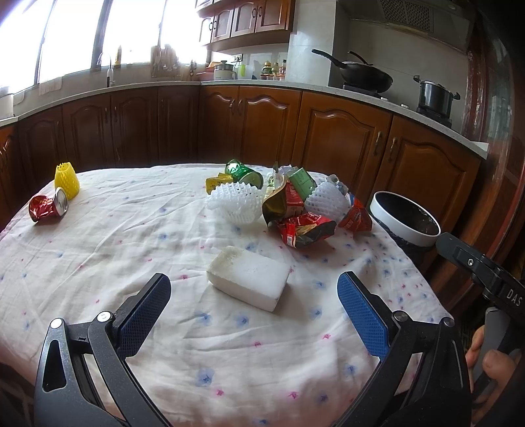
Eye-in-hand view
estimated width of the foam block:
5.4 centimetres
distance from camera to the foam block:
19.4 centimetres
